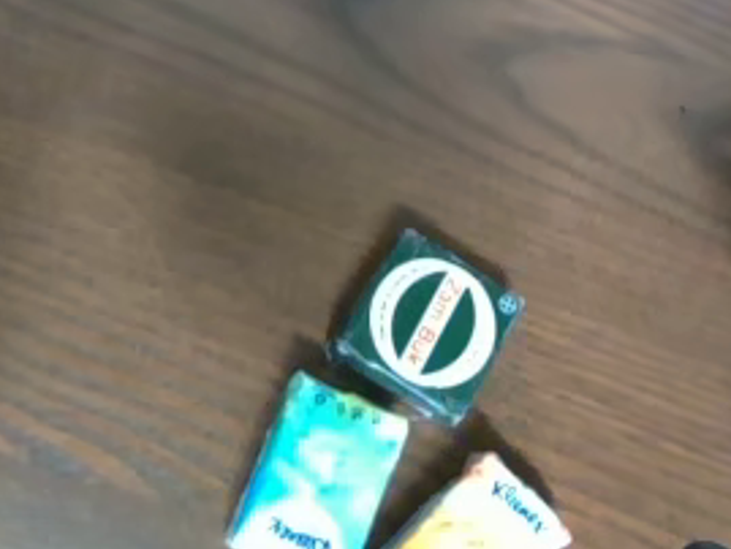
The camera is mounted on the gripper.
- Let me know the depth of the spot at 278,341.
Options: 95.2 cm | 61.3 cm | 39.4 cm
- 39.4 cm
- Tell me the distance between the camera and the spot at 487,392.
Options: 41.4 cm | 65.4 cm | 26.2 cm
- 41.4 cm
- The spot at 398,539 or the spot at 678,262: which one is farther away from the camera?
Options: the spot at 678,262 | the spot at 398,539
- the spot at 678,262
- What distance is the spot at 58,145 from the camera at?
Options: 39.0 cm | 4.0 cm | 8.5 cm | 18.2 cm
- 39.0 cm
